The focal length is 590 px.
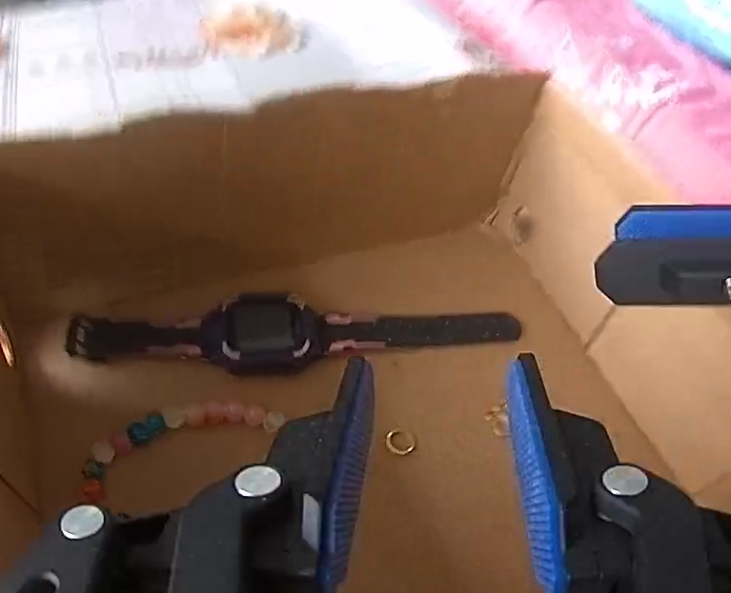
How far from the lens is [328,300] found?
0.308 metres

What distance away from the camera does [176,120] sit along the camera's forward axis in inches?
8.64

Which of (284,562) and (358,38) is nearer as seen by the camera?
(284,562)

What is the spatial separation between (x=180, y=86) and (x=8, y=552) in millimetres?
358

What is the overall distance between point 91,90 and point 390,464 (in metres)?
0.349

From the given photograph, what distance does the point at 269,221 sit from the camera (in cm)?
28.5

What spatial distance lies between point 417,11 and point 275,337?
1.322 feet

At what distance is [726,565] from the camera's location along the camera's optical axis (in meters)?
0.062

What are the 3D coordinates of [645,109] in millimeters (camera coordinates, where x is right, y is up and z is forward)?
(242, 160, 446)

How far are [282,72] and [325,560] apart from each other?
43.4 centimetres

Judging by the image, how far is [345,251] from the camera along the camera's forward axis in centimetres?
32.8

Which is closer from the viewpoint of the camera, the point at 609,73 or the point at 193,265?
the point at 193,265

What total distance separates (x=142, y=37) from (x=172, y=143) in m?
0.305

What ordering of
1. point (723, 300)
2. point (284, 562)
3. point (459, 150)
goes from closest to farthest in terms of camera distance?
point (284, 562) → point (723, 300) → point (459, 150)

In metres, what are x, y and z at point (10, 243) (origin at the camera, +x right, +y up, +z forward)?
(-0.159, 0.019, 0.224)

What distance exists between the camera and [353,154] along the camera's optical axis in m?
0.274

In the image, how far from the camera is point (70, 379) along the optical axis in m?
0.252

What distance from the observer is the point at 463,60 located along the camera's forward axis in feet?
1.570

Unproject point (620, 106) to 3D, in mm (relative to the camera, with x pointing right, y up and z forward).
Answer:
(222, 165, 456)

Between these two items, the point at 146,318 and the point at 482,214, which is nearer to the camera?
the point at 146,318

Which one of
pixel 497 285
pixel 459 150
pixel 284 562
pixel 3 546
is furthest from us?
pixel 497 285

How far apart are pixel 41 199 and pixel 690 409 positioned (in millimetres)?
308

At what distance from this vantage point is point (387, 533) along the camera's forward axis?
235mm
